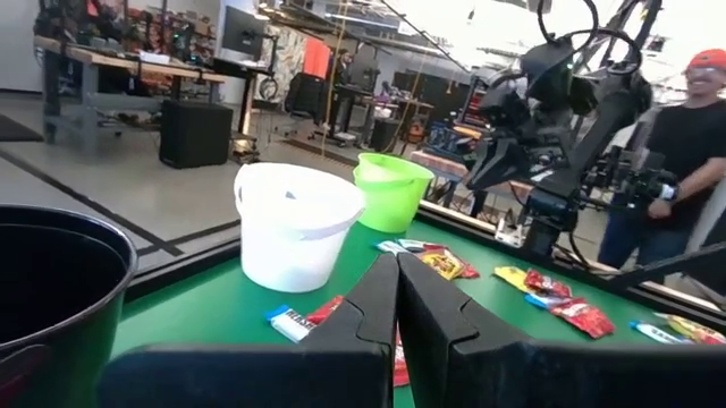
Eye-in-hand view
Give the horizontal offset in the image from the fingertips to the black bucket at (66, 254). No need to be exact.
0.21 metres to the left
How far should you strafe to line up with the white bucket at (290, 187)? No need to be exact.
0.11 metres to the left
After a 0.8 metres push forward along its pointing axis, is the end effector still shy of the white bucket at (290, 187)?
No
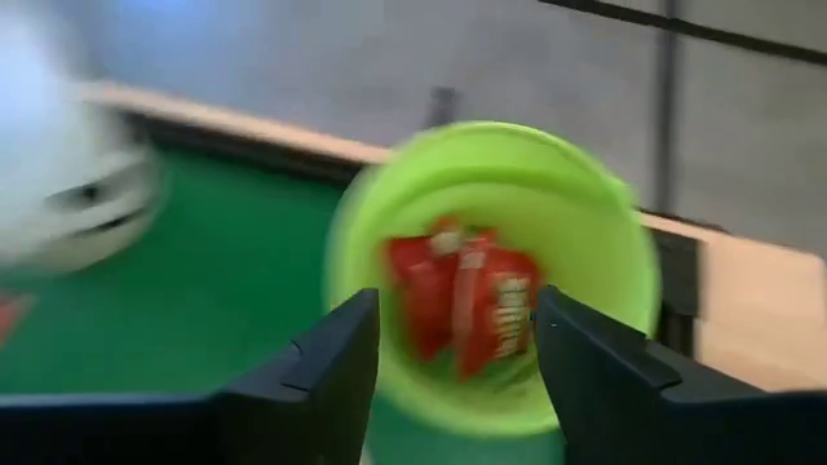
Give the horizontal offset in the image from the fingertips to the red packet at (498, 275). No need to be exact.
0.03 metres to the right
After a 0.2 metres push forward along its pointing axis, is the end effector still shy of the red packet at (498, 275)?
No
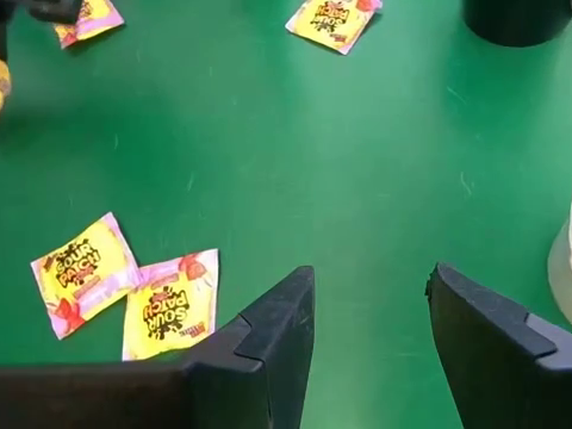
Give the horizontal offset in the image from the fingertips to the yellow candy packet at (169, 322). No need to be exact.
0.14 metres to the left
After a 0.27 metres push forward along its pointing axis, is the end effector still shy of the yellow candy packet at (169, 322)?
No
